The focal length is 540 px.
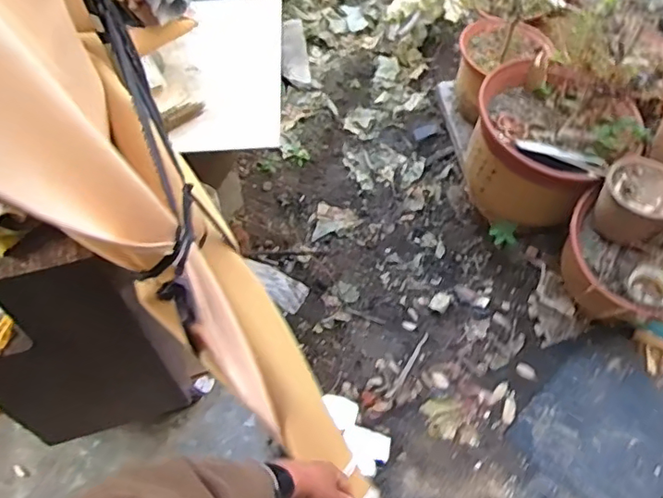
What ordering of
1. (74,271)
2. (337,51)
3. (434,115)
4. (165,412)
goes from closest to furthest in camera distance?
(74,271)
(165,412)
(434,115)
(337,51)

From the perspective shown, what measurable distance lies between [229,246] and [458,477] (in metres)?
0.944

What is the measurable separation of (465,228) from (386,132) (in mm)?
702

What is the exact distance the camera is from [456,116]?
2199 millimetres

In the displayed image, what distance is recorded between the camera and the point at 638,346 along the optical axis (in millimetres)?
1580

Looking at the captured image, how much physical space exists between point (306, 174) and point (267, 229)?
349mm

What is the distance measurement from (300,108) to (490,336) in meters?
1.292

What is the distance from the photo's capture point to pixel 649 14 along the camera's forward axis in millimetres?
1744

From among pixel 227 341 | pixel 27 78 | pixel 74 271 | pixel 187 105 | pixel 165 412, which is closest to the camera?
pixel 27 78

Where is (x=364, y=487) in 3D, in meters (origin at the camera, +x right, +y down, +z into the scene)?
(0.060, 0.425, 0.963)

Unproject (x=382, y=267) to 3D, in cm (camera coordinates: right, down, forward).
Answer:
(19.0, 6.7, 200.9)

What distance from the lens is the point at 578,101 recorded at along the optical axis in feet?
5.367

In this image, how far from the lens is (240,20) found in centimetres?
193.8

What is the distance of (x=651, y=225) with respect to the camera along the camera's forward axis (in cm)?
141.6

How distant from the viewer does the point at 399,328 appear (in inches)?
73.02

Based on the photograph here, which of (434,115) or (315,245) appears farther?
(434,115)

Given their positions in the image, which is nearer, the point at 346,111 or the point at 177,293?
the point at 177,293

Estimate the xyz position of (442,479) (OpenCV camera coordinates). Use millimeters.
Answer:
(313, 646, 1512)

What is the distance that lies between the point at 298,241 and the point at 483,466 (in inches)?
39.26

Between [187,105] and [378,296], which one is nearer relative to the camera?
[187,105]

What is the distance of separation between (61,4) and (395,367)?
4.355ft

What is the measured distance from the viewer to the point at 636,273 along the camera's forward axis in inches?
57.69

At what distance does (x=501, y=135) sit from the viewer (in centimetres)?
165.3
